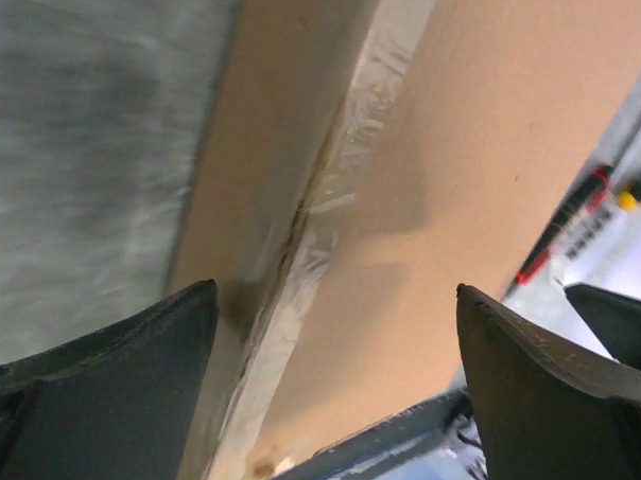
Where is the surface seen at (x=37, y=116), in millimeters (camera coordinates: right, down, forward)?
(-80, -35, 135)

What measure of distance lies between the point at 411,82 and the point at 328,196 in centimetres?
3.9

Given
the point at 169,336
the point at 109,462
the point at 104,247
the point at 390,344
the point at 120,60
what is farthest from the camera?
the point at 390,344

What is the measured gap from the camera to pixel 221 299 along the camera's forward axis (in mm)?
155

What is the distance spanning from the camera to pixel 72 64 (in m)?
0.13

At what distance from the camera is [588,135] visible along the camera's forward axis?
0.22m

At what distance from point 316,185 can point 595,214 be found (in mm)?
489

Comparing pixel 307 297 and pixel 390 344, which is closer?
pixel 307 297

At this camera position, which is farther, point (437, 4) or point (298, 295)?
point (298, 295)

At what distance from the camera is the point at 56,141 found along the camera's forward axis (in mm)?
142

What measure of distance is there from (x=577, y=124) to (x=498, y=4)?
0.339 feet

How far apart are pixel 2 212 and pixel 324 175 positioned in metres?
0.10

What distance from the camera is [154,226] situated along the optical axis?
178mm

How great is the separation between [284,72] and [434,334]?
16.0 cm

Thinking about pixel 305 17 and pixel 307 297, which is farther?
pixel 307 297

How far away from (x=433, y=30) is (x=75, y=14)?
9.6cm

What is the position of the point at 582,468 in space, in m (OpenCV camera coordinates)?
(0.039, 0.034, 0.065)

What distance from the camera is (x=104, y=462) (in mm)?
86

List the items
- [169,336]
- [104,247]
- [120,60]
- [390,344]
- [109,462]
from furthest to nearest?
[390,344] > [104,247] > [120,60] > [169,336] > [109,462]

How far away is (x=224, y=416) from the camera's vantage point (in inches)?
6.14

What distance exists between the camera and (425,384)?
10.52 inches

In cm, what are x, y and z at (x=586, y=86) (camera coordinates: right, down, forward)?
(11.7, -6.8, 19.1)

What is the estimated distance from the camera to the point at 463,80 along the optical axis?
0.14 metres
